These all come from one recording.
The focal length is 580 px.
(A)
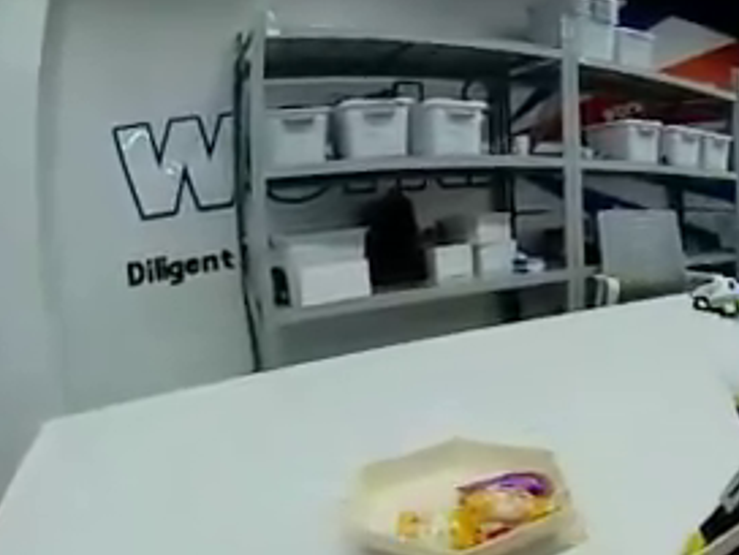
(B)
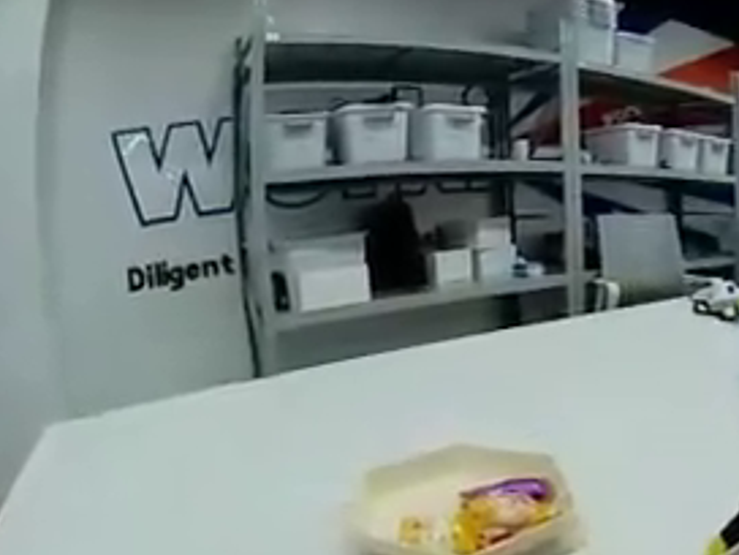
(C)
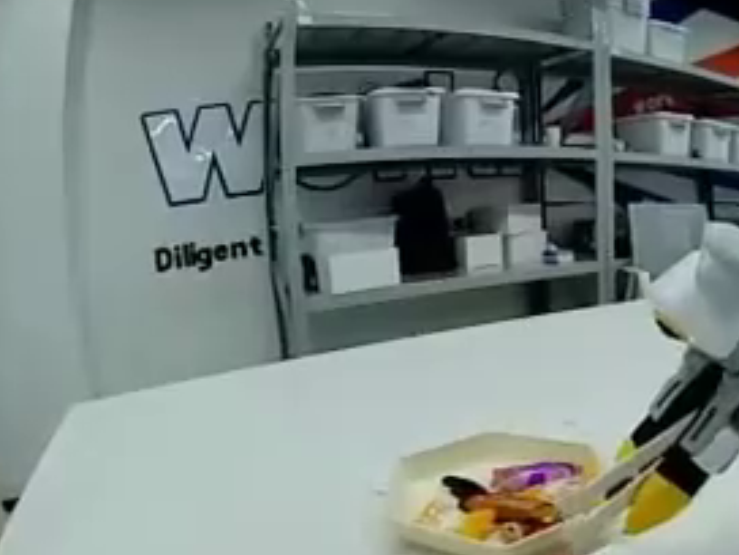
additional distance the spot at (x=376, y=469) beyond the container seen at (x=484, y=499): 0.15 meters
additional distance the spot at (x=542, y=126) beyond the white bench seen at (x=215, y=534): 2.63 meters
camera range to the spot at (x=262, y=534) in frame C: 0.50 meters
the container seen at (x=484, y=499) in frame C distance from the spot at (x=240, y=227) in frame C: 2.45 meters
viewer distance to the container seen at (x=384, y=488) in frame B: 0.56 meters
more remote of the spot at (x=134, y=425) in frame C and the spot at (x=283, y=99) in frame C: the spot at (x=283, y=99) in frame C
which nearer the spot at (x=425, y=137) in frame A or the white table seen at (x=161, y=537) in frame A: the white table seen at (x=161, y=537) in frame A
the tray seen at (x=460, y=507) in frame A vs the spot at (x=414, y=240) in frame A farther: the spot at (x=414, y=240) in frame A
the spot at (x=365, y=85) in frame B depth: 2.99 meters
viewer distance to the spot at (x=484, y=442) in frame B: 0.69 meters
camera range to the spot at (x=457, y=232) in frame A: 2.86 meters
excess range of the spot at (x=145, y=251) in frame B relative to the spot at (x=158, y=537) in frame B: 2.10 meters
